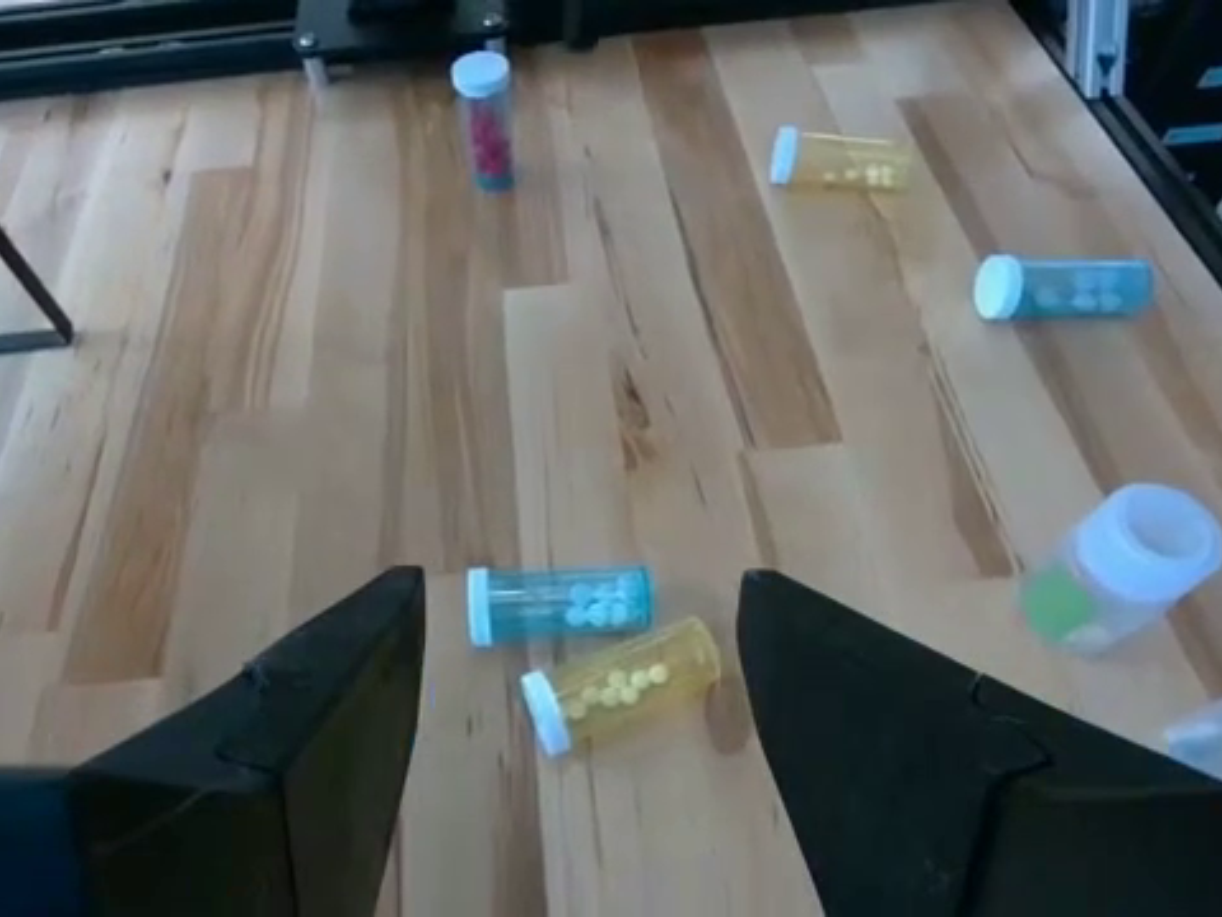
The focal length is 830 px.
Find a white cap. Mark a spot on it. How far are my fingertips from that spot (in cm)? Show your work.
Where the fingertips would meet: at (599, 609), depth: about 11.0 cm
White cap: at (1154, 546), depth: about 23.1 cm
Forward = object depth - fingertip depth = 23.1 - 11.0 = 12.1 cm
Right of the fingertips: about 16.9 cm
Down from the fingertips: about 0.4 cm
Straight-line distance = sqrt(forward^2 + right^2 + down^2) = sqrt(12.1^2 + 16.9^2 + 0.4^2) = 20.8 cm
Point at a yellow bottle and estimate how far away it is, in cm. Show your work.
Location: (655, 671)
Edges: (534, 717), (720, 654)
Size in pixels = sqrt((720 - 534)^2 + (717 - 654)^2) = 196 px
Real size: about 6.3 cm
Distance from the camera = focal length * real size / size in pixels = 830 * 6.3 / 196 = 26.7 cm
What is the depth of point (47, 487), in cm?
34.0
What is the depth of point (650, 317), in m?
0.367
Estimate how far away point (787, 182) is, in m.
0.409
